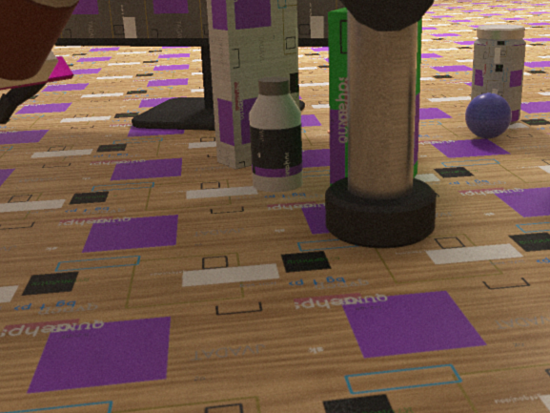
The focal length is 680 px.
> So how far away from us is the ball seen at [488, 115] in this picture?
784 mm.
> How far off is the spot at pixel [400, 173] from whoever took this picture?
523 mm.
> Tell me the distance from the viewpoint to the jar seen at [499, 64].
839 mm.
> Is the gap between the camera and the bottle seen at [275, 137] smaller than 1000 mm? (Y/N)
Y.
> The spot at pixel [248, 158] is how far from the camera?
739 mm.
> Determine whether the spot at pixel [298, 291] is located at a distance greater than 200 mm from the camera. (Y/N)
Y.
